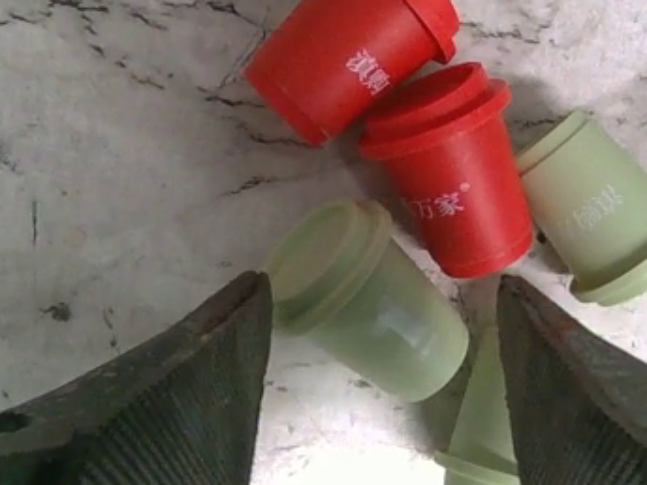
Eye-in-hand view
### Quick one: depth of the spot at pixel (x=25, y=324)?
Roughly 17.3 centimetres.

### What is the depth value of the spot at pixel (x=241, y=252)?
Roughly 18.0 centimetres.

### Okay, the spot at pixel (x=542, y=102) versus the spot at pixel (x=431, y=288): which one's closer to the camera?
The spot at pixel (x=431, y=288).

